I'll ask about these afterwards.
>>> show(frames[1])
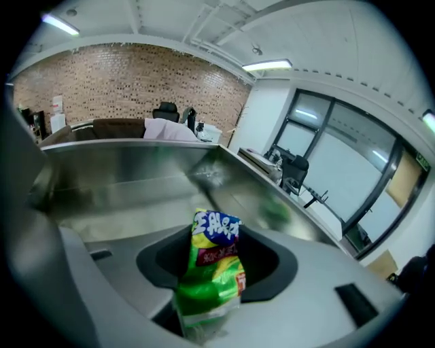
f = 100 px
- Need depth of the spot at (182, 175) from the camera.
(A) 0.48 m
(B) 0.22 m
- B
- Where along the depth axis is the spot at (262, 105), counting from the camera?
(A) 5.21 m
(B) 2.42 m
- B
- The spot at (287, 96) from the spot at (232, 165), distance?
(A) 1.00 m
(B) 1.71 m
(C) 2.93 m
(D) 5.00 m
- C
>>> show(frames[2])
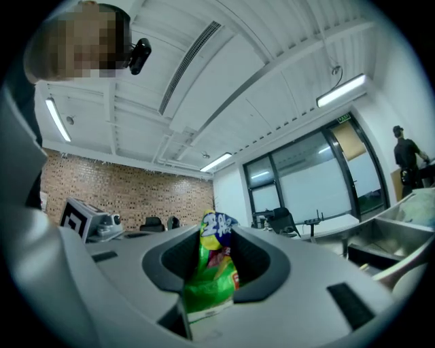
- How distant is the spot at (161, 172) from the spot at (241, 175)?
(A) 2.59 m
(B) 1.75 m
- A
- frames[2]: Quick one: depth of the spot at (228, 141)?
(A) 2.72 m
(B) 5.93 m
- A
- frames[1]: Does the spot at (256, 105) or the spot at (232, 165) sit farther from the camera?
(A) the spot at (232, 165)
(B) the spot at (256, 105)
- B
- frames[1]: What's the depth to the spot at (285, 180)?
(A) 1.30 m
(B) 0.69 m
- A
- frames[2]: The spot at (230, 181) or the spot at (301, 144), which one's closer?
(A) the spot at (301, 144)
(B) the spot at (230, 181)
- A
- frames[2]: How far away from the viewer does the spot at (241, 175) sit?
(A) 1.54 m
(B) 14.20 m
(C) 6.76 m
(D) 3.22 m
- D
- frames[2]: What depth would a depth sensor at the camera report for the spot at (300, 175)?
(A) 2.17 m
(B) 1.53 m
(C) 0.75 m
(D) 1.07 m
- A
